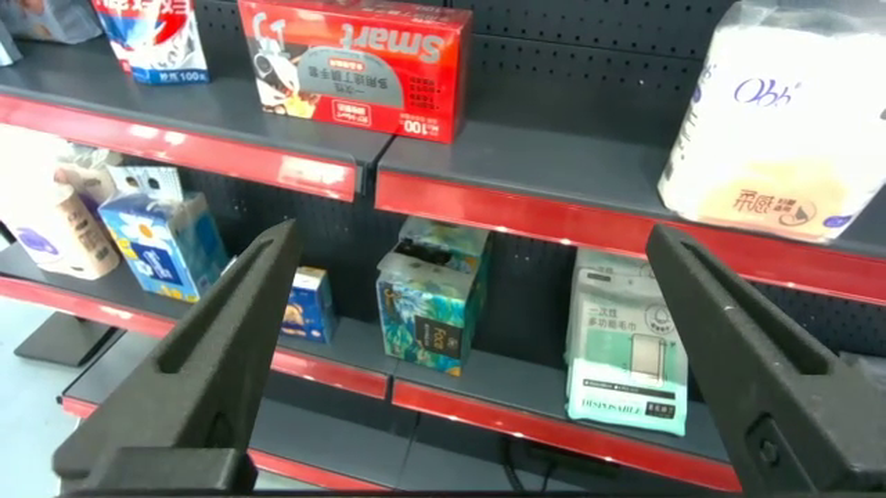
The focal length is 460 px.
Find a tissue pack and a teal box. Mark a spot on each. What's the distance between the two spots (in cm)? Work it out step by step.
Tissue pack: pixel (309, 317), depth ≈ 68.2 cm
Teal box: pixel (164, 233), depth ≈ 66.7 cm
Gap in the image plane ≈ 24.5 cm
Depth gap = 68.2 − 66.7 = 1.5 cm
Straight-line distance = √(gap in the image plane² + depth gap²) = √(24.5² + 1.5²) = 24.5 cm
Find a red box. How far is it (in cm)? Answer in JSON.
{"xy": [362, 60], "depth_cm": 45.7}
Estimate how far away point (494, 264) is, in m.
0.814
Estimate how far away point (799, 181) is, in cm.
37.0
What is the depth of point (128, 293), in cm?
77.2
